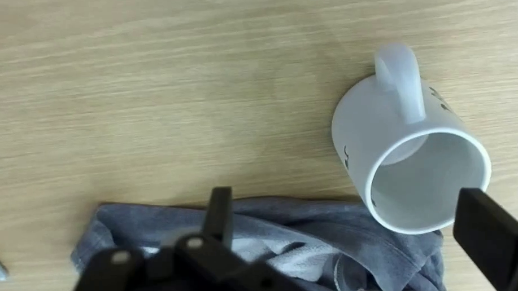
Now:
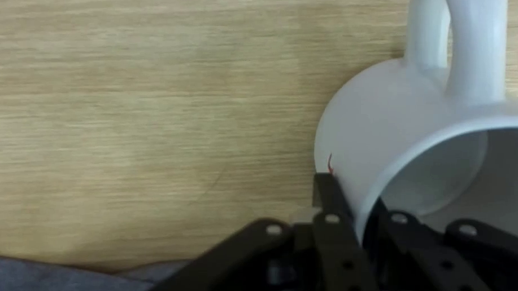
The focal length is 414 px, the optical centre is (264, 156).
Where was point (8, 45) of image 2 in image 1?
[134, 78]
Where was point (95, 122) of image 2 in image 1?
[189, 120]
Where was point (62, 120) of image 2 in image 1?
[169, 120]
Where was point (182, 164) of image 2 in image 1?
[244, 141]
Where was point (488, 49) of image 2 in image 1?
[416, 97]
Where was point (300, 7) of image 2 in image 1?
[315, 44]
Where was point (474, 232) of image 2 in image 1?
on the gripper
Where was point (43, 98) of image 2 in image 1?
[156, 108]
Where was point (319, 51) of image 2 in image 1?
[327, 69]
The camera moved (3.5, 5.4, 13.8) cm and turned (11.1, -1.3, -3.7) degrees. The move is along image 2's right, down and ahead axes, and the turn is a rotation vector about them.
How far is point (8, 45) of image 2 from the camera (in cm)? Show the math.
In image 1: (134, 78)
Lens distortion: small
Corrected for the turn = (134, 78) rotated by (-11.1, 1.3, 3.7) degrees = (149, 152)
Shift in x = 149 - 8 = 141 px
Pixels from centre = 149 - 264 = -115 px
Depth = (focal length * move right - pixels from centre * move ahead) / shift = (414 * 3.5 - (-115) * 13.8) / 141 = (1449 - (-1587)) / 141 = 3036 / 141 = 21.5 cm
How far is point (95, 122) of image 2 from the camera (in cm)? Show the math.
In image 1: (189, 120)
Lens distortion: small
Corrected for the turn = (189, 120) rotated by (-11.1, 1.3, 3.7) degrees = (199, 196)
Shift in x = 199 - 95 = 104 px
Pixels from centre = 199 - 264 = -65 px
Depth = (focal length * move right - pixels from centre * move ahead) / shift = (414 * 3.5 - (-65) * 13.8) / 104 = (1449 - (-897)) / 104 = 2346 / 104 = 22.6 cm
